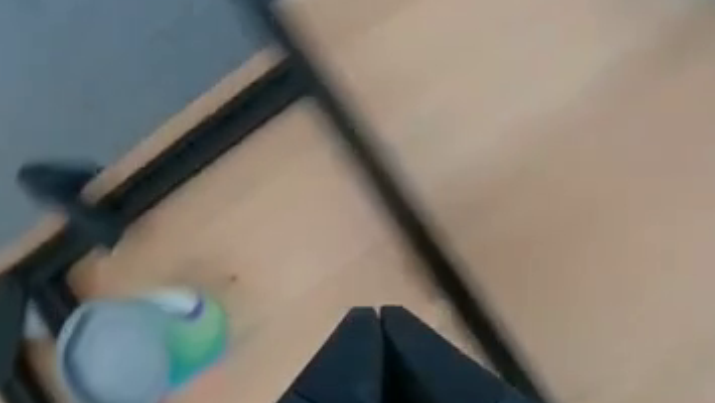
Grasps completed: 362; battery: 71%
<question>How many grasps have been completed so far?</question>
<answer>362 grasps</answer>
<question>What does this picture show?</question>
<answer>It shows a blurry, tilted view of a light wooden surface with dark bars, a rounded grey and green object, and dark gripper tips at the bottom.</answer>
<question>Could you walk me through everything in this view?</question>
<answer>The blurry, tilted view shows a light wooden surface crossed by a dark bar, with another dark strip along its edge and a grey-blue area beyond. A rounded object with a grey end and a green, white and blue side sits at the lower left. Dark gripper tips poke in at the bottom.</answer>
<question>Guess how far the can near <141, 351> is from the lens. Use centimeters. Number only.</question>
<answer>33.0</answer>
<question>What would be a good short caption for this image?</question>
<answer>Gripper over a wooden surface</answer>
